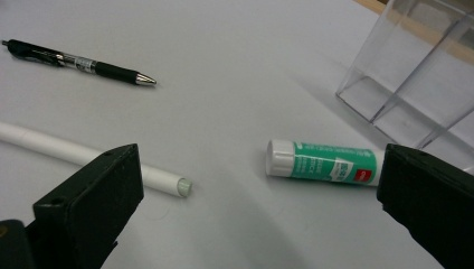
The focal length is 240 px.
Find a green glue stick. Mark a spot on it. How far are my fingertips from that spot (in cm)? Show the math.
Where the fingertips would meet: pixel (255, 148), depth ≈ 11.2 cm
Green glue stick: pixel (324, 163), depth ≈ 16.1 cm
Forward = object depth - fingertip depth = 16.1 - 11.2 = 4.9 cm
Right of the fingertips ≈ 5.0 cm
Down from the fingertips ≈ 1.3 cm
Distance = √(forward² + right² + down²) = √(4.9² + 5.0² + 1.3²) = 7.1 cm
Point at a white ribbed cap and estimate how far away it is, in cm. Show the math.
Pixel: (281, 149)
Edge pixels: (280, 140), (280, 175)
Apparent size = 175 - 140 = 35 px
Actual size ≈ 2.3 cm
Depth = focal length · actual size / apparent size = 240 · 2.3 / 35 = 15.8 cm
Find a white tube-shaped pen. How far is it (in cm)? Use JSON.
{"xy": [41, 142], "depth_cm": 16.1}
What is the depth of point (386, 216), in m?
0.17
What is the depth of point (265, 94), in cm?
22.5
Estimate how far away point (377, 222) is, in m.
0.16
